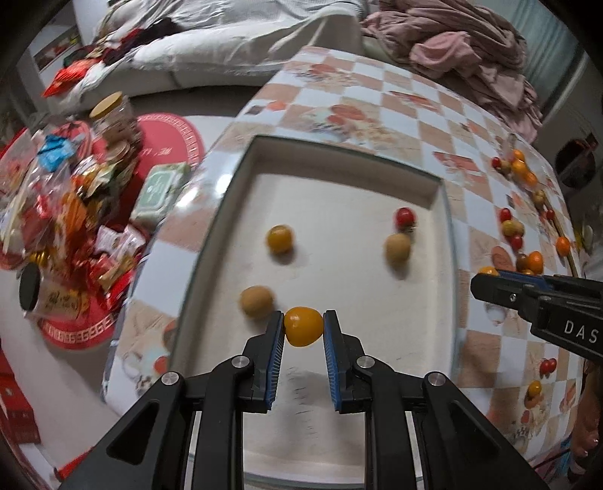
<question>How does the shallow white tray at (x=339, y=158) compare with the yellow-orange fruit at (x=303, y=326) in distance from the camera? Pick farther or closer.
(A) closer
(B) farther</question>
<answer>(B)</answer>
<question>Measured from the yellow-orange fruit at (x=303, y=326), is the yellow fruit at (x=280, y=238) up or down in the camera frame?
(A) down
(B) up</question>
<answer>(B)</answer>
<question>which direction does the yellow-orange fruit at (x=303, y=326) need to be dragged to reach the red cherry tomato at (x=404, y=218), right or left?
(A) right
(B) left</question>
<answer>(A)</answer>
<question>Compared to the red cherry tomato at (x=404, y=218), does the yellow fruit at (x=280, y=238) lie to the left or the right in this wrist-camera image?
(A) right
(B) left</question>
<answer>(B)</answer>
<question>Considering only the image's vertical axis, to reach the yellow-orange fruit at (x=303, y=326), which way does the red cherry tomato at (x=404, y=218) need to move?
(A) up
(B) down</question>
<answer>(B)</answer>
